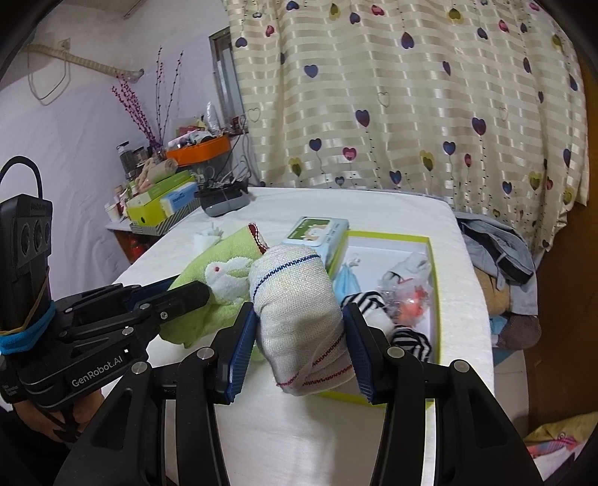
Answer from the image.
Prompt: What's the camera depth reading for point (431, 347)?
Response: Around 8.0 inches.

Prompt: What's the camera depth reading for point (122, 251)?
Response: Around 42.3 inches.

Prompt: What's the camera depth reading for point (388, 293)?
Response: Around 10.2 inches.

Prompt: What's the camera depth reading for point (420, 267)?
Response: Around 10.6 inches.

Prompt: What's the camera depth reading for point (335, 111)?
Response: Around 26.6 inches.

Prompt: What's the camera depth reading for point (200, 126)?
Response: Around 34.6 inches.

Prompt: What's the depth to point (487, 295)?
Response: It's roughly 18.5 inches from the lens.

